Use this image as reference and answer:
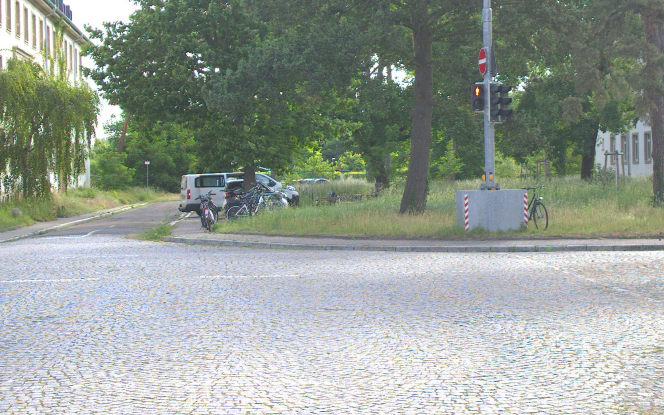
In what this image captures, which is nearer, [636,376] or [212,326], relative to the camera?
[636,376]

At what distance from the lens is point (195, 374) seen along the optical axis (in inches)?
410

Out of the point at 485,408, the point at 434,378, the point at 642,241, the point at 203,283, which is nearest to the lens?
the point at 485,408

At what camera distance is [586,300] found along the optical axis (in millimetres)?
16530

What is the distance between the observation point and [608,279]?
19.5 metres

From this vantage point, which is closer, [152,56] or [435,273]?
[435,273]

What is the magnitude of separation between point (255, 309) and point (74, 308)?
7.13ft

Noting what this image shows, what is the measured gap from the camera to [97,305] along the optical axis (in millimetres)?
16472

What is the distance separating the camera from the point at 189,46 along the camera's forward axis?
156 ft

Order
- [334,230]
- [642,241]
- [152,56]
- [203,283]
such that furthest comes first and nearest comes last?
[152,56] → [334,230] → [642,241] → [203,283]

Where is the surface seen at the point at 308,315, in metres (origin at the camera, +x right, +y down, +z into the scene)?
(-0.26, 1.17, 14.92)

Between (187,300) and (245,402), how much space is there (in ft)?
25.8

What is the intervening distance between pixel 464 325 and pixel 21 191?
4877 centimetres

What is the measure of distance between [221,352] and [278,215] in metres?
25.8

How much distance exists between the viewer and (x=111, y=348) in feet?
40.0

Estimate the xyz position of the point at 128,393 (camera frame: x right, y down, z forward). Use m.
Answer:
(-1.42, 1.29, 9.63)

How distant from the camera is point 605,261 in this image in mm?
22772

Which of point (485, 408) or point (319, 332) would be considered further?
point (319, 332)

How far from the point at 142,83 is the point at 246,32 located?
5840 mm

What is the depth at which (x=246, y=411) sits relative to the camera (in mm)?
8863

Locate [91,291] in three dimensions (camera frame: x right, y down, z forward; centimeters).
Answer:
(-324, 113, 1856)

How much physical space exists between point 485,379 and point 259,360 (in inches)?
77.7

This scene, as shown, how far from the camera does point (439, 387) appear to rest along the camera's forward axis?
990 cm
